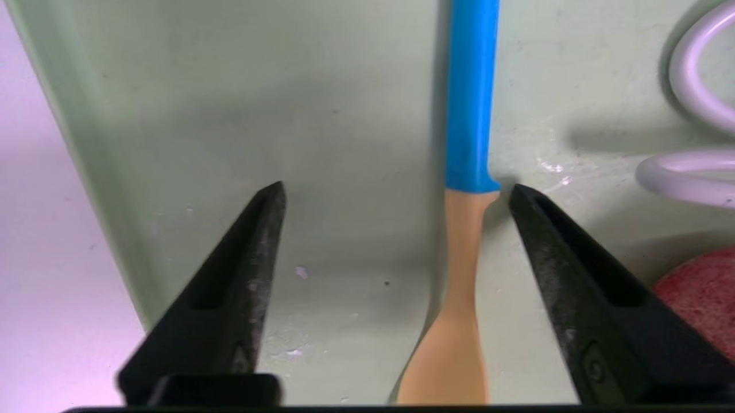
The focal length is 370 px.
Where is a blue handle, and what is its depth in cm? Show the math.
Location: (471, 102)
Edges: (447, 96), (492, 96)
Span in the image = 492 - 447 = 45 px
Physical span ≈ 1.3 cm
Distance from the camera = focal length · physical span / span in the image = 370 · 1.3 / 45 = 10.7 cm
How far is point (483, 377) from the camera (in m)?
0.141
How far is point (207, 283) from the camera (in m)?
0.081
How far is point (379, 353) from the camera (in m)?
0.147
